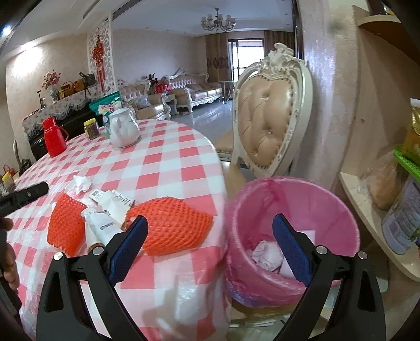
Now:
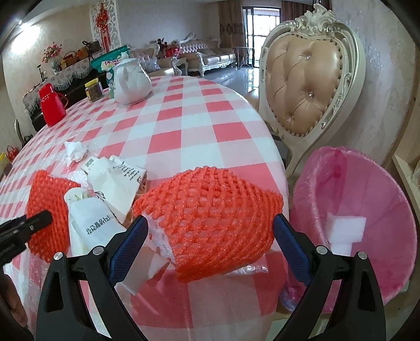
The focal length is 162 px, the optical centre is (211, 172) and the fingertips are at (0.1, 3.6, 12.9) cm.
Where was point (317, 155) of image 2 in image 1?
[246, 186]
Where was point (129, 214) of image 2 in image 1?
[123, 223]
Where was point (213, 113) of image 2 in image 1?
[183, 158]
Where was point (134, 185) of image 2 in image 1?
[126, 207]
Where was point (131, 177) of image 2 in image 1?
[125, 203]
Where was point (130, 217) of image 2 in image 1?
[124, 225]
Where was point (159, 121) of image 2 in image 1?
[144, 164]
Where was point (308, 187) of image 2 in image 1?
[234, 210]
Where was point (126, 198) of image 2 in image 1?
[122, 214]
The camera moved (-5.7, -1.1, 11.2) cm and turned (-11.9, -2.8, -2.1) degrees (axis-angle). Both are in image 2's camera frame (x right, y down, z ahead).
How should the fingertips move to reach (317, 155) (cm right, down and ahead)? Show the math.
In image 1: (246, 186)
Lens distortion: too large to triangulate
Depth: about 17.8 cm
Right of the camera: about 13.8 cm
Down from the camera: about -2.3 cm
Offset = (right, down, depth) - fingertips = (13.8, -2.3, 17.8) - (0.1, 3.6, 12.9) = (13.7, -5.9, 4.9) cm
Between the fingers? no
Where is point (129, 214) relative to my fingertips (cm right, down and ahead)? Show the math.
In image 1: (123, 223)
Lens distortion: too large to triangulate
Depth: about 14.2 cm
Right of the camera: about -8.2 cm
Down from the camera: about 4.1 cm
Offset = (right, down, depth) - fingertips = (-8.2, 4.1, 14.2) - (0.1, 3.6, 12.9) = (-8.3, 0.5, 1.3) cm
Between the fingers? no
